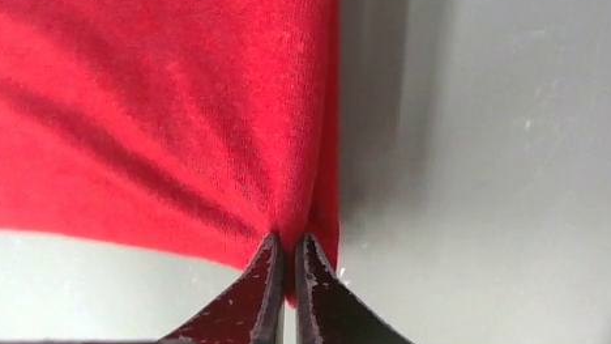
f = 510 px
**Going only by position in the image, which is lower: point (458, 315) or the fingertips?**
Point (458, 315)

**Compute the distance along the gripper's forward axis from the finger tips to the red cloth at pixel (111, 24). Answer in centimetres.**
~4.4 cm

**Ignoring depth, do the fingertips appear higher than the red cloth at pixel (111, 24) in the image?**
No

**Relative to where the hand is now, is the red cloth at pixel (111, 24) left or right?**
Left

